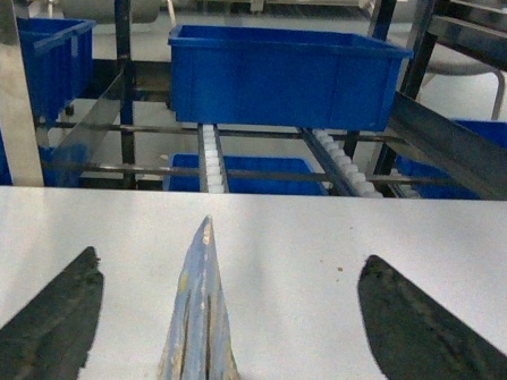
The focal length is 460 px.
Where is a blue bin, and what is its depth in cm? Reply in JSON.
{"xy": [239, 87], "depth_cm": 91.0}
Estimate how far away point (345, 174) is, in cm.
75.2
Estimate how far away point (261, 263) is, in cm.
44.1
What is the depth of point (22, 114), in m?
0.481
